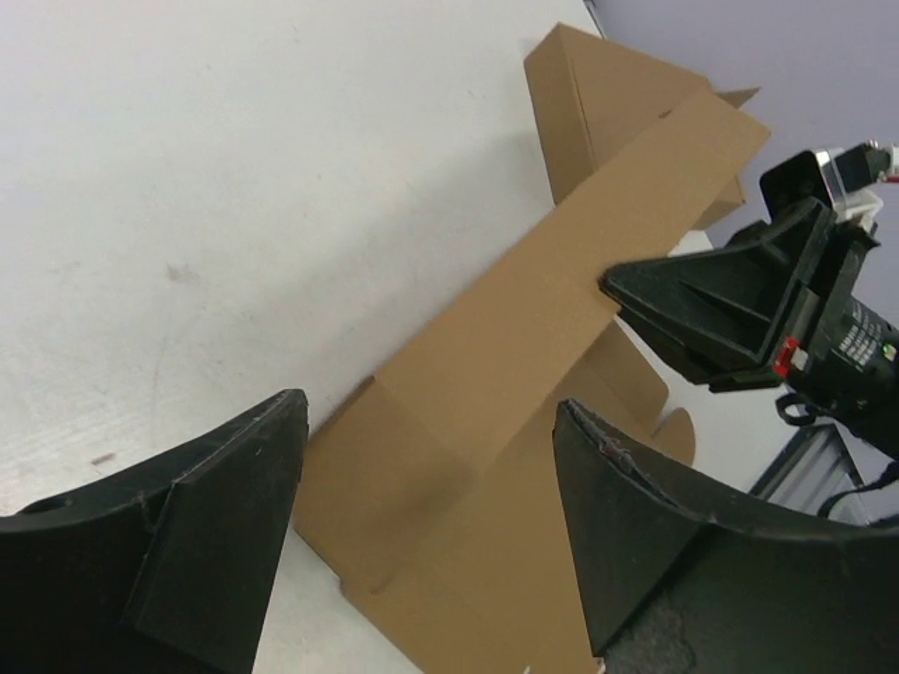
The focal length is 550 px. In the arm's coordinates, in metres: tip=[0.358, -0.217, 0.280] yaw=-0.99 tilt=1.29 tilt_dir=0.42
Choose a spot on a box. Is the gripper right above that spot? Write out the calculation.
Box: at (429, 501)
Spot straight below the gripper: (338, 446)
Error right in the picture ≈ 0.033 m
Error up in the picture ≈ -0.019 m
Picture right, in the arm's axes = (cos(yaw), sin(yaw)) = (cos(-0.99), sin(-0.99)) = (0.549, -0.836)
Picture up, in the arm's axes = (-sin(yaw), cos(yaw)) = (0.836, 0.549)
Move = error right × picture right + error up × picture up = 0.033 × (0.549, -0.836) + (-0.019) × (0.836, 0.549) = (0.002, -0.038) m
New position = tip + move = (0.358, -0.217) + (0.002, -0.038) = (0.360, -0.255) m
Length of the move = √(0.002² + (-0.038)²) = 0.038 m
Lined up (within 0.02 m)? 0.038 ≥ 0.02, so no
